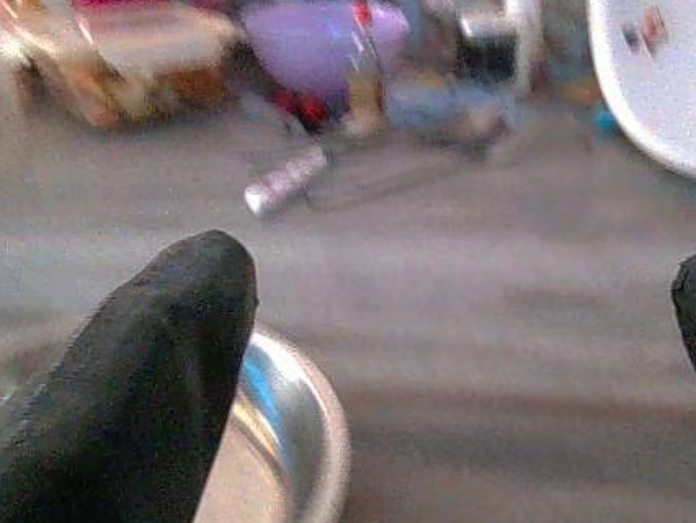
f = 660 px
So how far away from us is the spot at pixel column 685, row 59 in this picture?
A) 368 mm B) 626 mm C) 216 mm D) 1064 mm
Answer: A
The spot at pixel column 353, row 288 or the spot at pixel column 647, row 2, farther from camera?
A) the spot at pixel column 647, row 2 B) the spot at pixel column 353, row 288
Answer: A
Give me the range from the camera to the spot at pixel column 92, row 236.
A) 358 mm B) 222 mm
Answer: A
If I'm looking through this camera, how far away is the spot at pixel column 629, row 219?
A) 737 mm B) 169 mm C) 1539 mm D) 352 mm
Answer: D
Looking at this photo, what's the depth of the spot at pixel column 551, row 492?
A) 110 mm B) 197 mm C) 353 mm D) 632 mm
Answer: B
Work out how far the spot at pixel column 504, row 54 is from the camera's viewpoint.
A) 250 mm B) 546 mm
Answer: B
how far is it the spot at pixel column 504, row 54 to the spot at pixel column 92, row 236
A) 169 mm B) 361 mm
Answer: B
